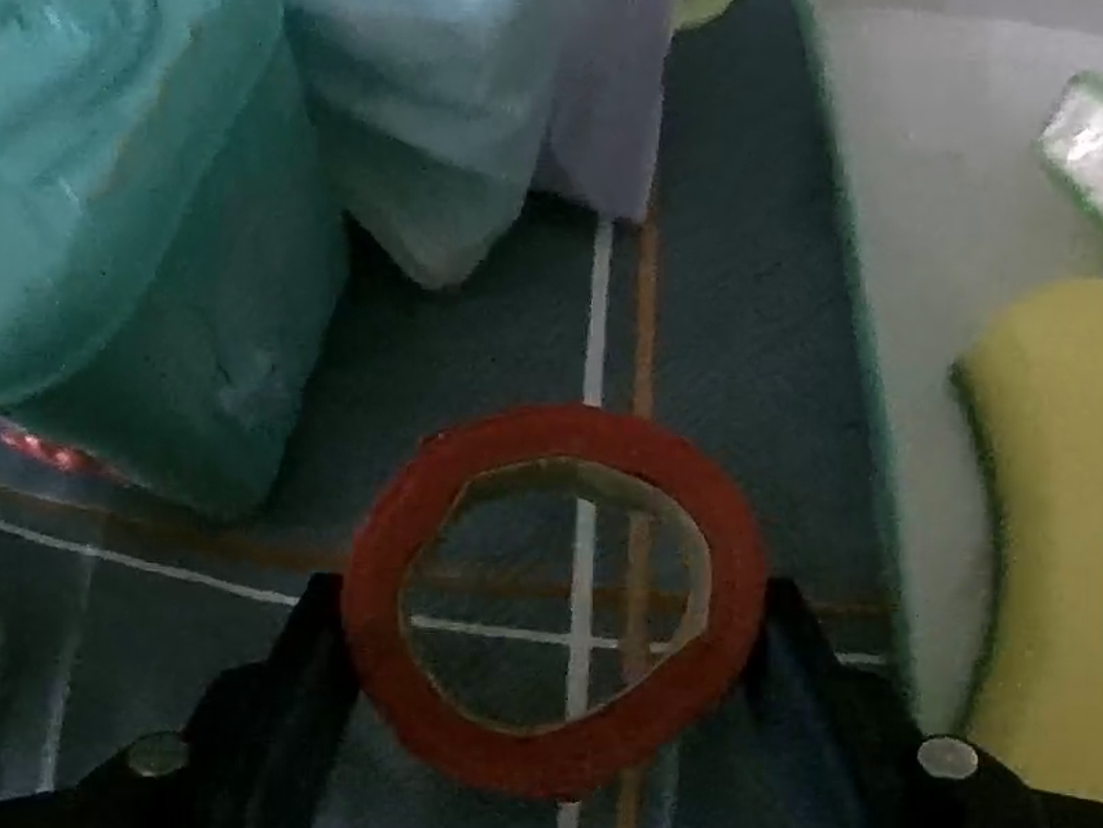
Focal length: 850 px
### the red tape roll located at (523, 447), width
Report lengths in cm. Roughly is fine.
It's about 5 centimetres across.

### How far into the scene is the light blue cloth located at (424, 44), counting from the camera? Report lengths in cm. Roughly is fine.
Roughly 13 centimetres.

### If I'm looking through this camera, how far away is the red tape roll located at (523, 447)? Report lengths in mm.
114 millimetres.

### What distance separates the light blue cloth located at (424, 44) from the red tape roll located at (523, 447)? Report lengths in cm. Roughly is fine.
The distance is about 7 centimetres.

